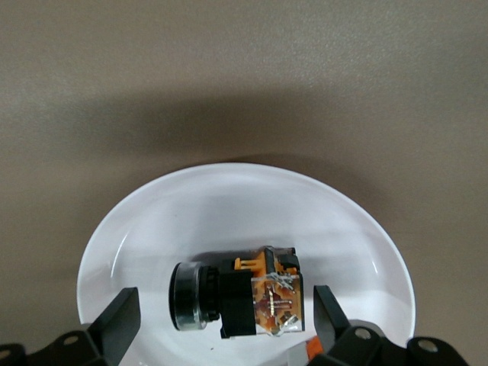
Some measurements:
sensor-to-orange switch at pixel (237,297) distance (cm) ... 14.3
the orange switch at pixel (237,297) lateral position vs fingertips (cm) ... right 0.7
